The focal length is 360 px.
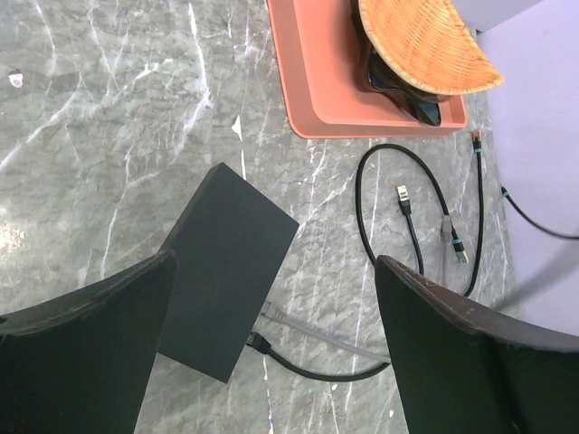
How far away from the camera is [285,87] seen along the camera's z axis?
15.46 inches

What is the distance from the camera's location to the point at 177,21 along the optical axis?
32.8cm

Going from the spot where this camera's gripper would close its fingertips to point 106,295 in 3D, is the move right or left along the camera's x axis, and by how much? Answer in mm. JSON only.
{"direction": "left", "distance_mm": 44}

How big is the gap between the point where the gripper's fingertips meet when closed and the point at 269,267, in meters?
0.178

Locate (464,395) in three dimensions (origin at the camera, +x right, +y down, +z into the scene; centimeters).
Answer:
(3.7, 3.7, 7.3)

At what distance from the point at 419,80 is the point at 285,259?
0.254 metres

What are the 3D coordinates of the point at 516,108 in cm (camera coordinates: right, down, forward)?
(46.9, -22.9, 72.1)

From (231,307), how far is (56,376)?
22.7 centimetres

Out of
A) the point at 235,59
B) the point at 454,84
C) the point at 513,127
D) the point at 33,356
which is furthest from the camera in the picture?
the point at 513,127

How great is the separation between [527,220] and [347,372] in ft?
1.827

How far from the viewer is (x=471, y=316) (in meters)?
0.082

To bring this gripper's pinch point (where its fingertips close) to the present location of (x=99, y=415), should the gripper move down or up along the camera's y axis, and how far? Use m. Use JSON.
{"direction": "down", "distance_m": 0.034}

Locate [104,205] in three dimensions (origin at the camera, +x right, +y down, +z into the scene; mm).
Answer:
(-142, -11, 272)

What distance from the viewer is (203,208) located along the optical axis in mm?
293

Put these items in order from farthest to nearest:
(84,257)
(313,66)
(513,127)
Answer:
(513,127)
(313,66)
(84,257)

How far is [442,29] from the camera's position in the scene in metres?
0.479

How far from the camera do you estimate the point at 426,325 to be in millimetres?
93

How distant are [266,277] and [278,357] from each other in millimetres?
84

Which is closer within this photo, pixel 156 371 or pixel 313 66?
pixel 156 371

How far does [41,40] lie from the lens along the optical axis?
0.260 metres

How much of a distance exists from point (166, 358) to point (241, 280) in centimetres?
8.6

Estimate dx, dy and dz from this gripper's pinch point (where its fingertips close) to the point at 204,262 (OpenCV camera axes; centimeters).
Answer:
(-6.3, 1.8, 13.9)

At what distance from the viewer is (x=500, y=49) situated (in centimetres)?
73.8

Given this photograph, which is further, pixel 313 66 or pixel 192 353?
pixel 313 66

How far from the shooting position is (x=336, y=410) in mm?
383

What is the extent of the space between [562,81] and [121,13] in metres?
0.754

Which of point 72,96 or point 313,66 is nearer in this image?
point 72,96
